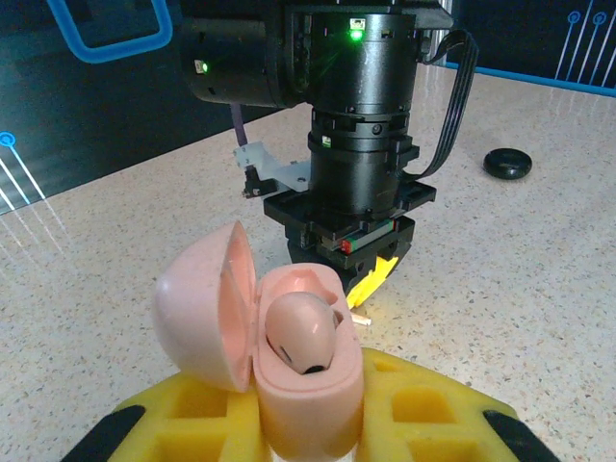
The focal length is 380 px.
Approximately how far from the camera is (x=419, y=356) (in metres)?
0.256

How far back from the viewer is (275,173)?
0.270 metres

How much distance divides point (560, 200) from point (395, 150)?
0.884ft

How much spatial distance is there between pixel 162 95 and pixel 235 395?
56.4 cm

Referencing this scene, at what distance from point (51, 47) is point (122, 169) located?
6.67 inches

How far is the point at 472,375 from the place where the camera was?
0.791 ft

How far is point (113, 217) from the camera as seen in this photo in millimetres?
447

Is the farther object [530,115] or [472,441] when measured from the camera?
[530,115]

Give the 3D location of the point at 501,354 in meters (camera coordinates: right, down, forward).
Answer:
(0.131, 0.084, 0.250)

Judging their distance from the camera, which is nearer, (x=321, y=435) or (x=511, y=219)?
(x=321, y=435)

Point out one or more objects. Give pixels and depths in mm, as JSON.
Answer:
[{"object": "round black case", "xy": [507, 163], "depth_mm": 406}, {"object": "pink charging case", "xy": [306, 399], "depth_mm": 60}]

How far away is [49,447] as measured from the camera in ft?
0.774

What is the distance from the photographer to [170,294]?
0.209 feet

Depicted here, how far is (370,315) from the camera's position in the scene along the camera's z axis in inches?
11.37

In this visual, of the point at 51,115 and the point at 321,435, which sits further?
the point at 51,115

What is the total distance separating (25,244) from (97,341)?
207 millimetres

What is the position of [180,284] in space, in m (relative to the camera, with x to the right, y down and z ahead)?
(-0.022, 0.009, 0.064)

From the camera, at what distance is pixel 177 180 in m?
0.502
